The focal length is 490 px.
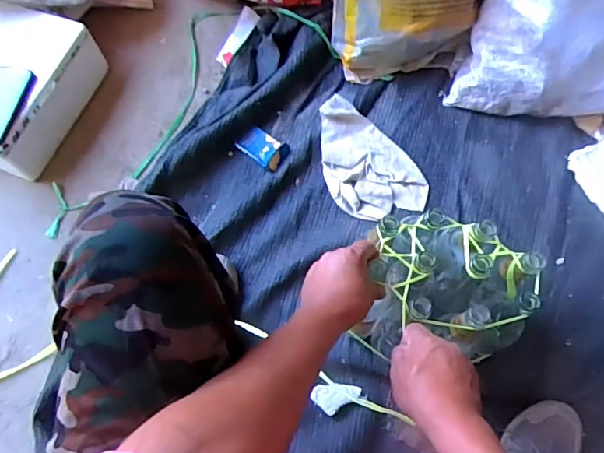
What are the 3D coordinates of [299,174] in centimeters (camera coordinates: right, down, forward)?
(-0.6, -10.2, 96.5)

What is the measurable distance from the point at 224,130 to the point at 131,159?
0.23 meters

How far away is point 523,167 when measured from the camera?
982mm

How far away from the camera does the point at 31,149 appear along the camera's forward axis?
94.0 centimetres

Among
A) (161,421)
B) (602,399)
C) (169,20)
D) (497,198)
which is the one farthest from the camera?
(169,20)

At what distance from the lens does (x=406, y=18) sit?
949mm

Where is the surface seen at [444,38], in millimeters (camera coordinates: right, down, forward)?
(282, -374, 992)

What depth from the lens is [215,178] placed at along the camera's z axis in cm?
98.5

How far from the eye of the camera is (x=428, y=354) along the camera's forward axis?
521mm

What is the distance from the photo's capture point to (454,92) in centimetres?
102.5

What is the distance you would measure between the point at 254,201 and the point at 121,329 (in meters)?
0.59

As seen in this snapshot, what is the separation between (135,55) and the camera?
112.1 centimetres

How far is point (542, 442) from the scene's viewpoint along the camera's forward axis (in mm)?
768

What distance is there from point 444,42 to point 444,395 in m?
0.76

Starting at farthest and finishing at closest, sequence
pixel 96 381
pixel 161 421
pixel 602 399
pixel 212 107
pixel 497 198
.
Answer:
pixel 212 107 → pixel 497 198 → pixel 602 399 → pixel 96 381 → pixel 161 421

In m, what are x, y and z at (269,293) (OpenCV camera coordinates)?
(-0.059, 0.121, 0.881)

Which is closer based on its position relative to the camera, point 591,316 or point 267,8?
point 591,316

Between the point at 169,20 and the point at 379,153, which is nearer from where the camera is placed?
the point at 379,153

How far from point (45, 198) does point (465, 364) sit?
35.03 inches

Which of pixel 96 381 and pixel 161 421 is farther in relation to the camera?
pixel 96 381

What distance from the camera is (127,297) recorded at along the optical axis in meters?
0.37

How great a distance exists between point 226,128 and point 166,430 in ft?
2.36

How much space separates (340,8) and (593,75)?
480mm
